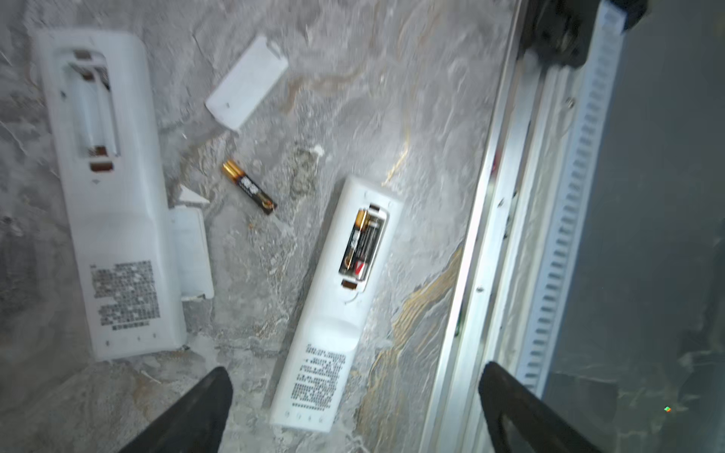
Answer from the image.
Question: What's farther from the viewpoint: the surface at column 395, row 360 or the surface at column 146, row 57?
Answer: Comparing the surface at column 395, row 360 with the surface at column 146, row 57, the object at greater depth is the surface at column 395, row 360.

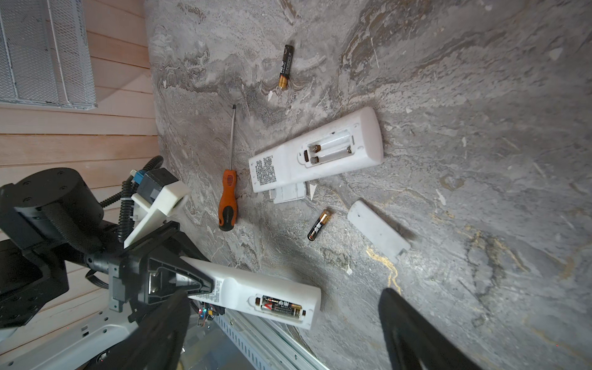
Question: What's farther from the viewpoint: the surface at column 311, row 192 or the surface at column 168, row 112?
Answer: Comparing the surface at column 311, row 192 with the surface at column 168, row 112, the object at greater depth is the surface at column 168, row 112.

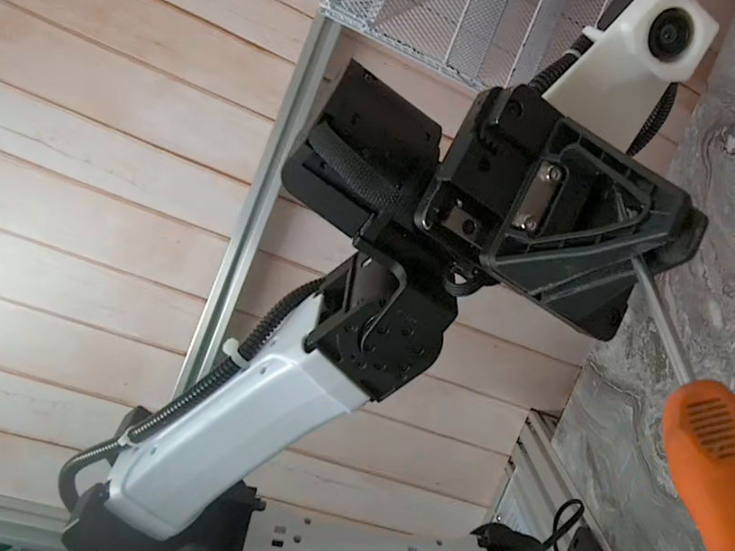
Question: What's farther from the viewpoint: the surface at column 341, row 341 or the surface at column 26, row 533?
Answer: Comparing the surface at column 341, row 341 with the surface at column 26, row 533, the object at greater depth is the surface at column 26, row 533.

